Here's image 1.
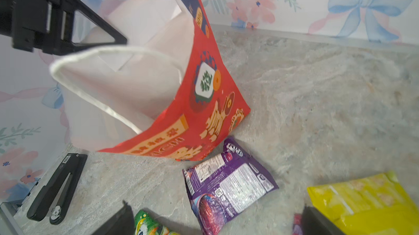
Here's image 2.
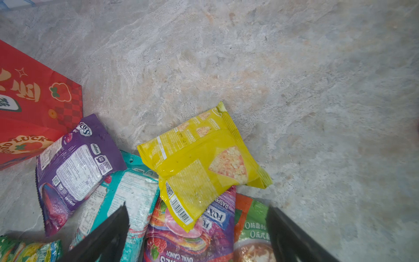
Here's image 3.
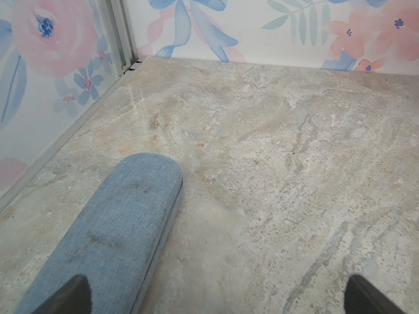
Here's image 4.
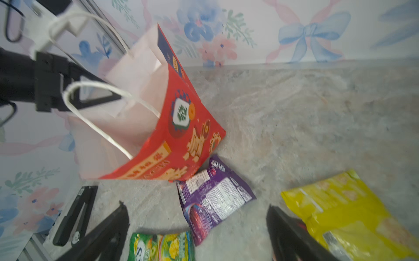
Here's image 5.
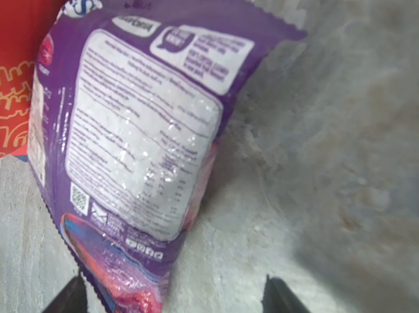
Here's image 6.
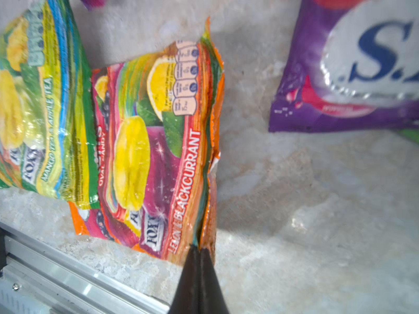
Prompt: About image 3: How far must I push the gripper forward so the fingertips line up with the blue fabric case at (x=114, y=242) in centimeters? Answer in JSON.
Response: {"result_cm": 6.5}

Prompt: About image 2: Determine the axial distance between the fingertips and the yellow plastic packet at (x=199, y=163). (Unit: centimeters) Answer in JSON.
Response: {"result_cm": 7.0}

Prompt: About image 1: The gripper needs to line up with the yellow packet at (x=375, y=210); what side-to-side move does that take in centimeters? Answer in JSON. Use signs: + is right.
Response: {"right_cm": 21.8}

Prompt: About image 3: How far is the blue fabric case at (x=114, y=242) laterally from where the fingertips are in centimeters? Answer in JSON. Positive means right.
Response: {"right_cm": -6.7}

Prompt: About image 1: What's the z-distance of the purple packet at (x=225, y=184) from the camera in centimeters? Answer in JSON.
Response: {"result_cm": 31.4}

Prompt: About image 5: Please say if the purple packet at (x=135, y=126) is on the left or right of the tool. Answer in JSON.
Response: {"result": "left"}

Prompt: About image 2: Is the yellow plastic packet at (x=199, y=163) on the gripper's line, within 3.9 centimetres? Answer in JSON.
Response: {"result": true}

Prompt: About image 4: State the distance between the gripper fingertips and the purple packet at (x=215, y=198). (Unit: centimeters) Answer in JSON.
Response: {"result_cm": 23.3}

